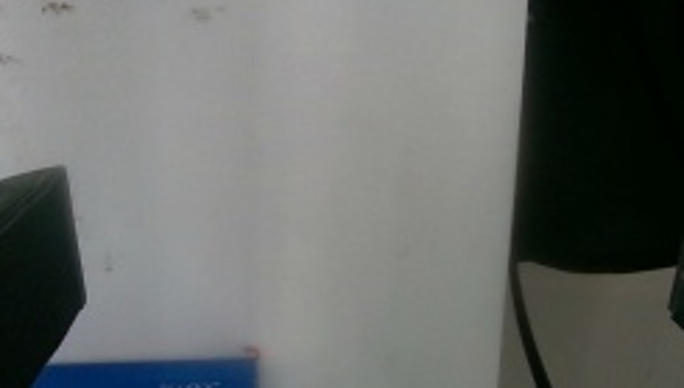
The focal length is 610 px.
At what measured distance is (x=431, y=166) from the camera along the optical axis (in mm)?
326

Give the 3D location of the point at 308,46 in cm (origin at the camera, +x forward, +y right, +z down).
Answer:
(29.9, -1.7, -7.4)

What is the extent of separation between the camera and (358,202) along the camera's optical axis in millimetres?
328

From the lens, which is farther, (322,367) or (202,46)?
(322,367)

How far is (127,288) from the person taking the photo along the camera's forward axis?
0.33 meters

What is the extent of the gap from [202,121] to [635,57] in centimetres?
30.3

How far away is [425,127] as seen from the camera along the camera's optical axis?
12.55 inches

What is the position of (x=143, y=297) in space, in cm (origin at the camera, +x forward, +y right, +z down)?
(33.3, -11.0, 5.7)

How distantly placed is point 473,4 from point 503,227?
0.402 feet

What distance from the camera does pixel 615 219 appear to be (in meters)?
0.46

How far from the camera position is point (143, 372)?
0.33m

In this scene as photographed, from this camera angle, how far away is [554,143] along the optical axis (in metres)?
0.46

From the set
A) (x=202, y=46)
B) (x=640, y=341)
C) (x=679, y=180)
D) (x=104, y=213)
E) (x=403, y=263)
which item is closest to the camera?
(x=202, y=46)

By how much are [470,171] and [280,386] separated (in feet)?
0.54

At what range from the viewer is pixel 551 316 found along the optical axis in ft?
3.73

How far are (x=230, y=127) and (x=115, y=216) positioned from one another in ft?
0.26

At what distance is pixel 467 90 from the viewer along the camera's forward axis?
31.5cm

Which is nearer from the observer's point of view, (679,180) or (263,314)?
(263,314)

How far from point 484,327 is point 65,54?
27.2 cm

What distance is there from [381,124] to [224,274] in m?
0.12

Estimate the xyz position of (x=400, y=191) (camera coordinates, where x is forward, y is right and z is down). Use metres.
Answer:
(0.328, 0.031, -0.002)

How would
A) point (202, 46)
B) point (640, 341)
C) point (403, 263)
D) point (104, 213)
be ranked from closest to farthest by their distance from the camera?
point (202, 46) < point (104, 213) < point (403, 263) < point (640, 341)

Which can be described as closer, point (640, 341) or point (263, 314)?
point (263, 314)
